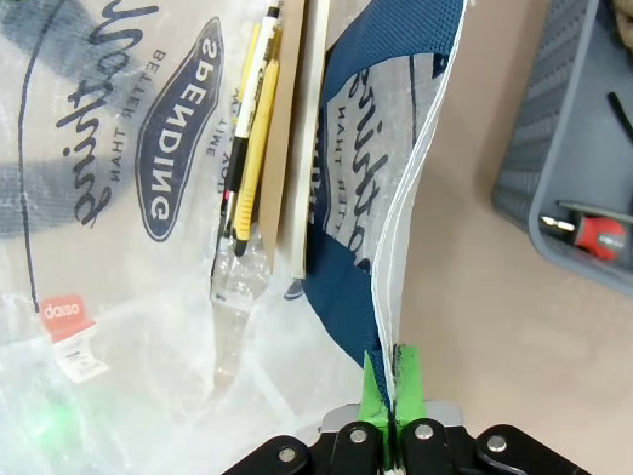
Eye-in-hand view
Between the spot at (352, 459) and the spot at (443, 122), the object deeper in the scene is the spot at (443, 122).
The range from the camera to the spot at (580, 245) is 306 mm.
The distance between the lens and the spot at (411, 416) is 105 mm.
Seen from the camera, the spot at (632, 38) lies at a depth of 257 mm.
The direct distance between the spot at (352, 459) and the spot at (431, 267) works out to 291 mm.
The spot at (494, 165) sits 345 mm from the camera.
